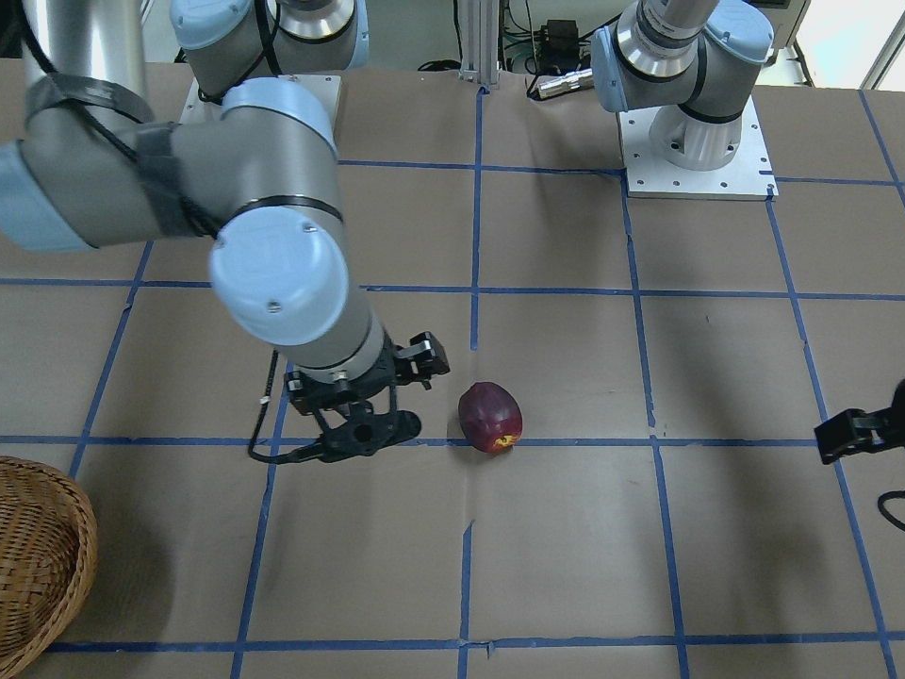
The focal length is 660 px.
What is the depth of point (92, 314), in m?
0.918
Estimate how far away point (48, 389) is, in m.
0.864
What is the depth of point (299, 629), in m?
0.735
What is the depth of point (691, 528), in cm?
80.9
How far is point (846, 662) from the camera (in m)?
0.744
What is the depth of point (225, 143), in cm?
44.2
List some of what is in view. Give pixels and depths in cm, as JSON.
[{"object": "aluminium frame post", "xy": [479, 18], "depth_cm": 108.7}]
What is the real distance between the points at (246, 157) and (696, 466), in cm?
64.6
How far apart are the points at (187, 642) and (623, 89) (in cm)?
87.6
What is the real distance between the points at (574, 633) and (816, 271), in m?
0.656
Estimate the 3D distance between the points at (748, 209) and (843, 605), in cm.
61.3
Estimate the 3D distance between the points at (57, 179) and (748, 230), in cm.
91.3
